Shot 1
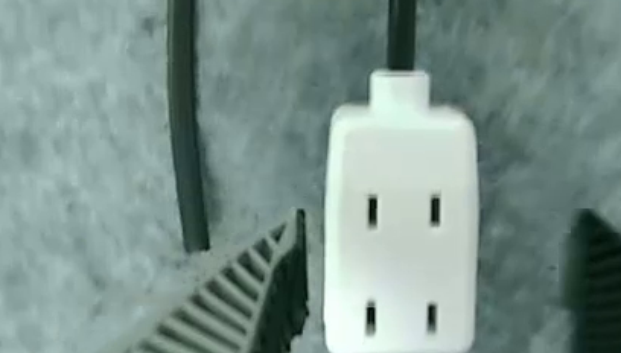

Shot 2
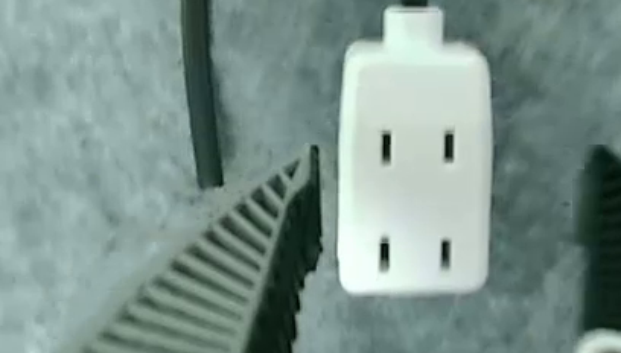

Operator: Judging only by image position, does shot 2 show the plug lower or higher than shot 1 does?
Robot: higher
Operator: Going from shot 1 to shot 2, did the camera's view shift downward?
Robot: yes
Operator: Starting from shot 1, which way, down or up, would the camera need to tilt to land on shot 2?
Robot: down
